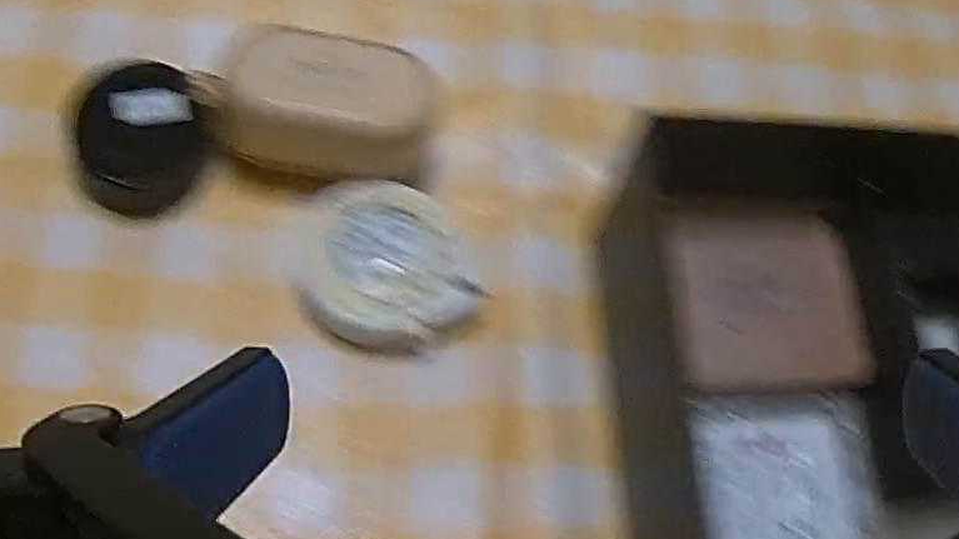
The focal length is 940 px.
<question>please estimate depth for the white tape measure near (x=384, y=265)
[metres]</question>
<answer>0.272</answer>
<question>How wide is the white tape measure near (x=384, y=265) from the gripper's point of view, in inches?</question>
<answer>2.1</answer>
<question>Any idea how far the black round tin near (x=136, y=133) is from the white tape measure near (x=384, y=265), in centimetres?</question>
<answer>8.9</answer>
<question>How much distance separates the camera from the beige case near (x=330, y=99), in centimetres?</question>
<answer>27.6</answer>
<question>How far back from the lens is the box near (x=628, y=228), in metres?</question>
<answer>0.275</answer>
